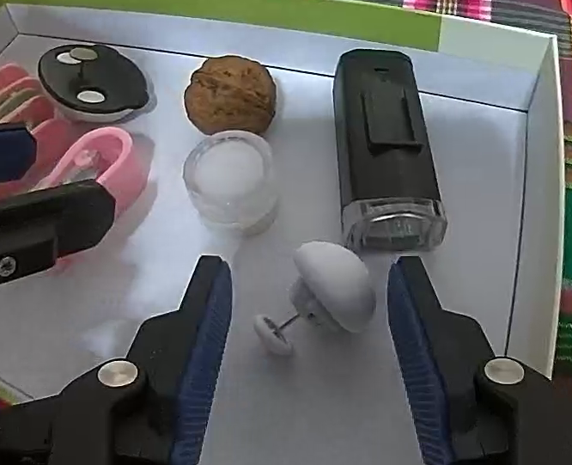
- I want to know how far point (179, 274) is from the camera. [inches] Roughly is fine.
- 6 in
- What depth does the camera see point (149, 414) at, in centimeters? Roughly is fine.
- 8 cm
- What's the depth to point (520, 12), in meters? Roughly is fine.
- 0.20 m
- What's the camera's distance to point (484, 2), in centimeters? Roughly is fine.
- 20 cm
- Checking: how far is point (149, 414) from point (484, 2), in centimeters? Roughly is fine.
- 21 cm
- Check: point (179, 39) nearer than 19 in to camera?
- yes
